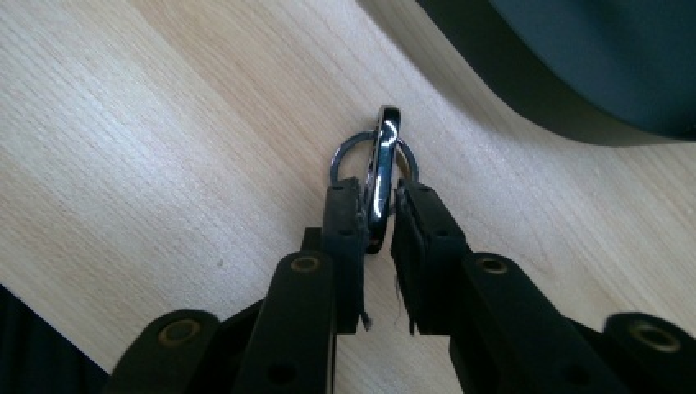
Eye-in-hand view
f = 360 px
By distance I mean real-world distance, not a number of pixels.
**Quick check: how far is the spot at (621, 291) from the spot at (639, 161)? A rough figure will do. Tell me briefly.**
Straight line: 5 centimetres.

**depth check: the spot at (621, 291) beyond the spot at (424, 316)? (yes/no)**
Yes.

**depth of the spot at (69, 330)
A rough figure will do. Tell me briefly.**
12 centimetres, roughly.

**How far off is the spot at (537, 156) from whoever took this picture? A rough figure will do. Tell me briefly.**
13 centimetres or so.

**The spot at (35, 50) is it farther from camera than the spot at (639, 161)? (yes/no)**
No.

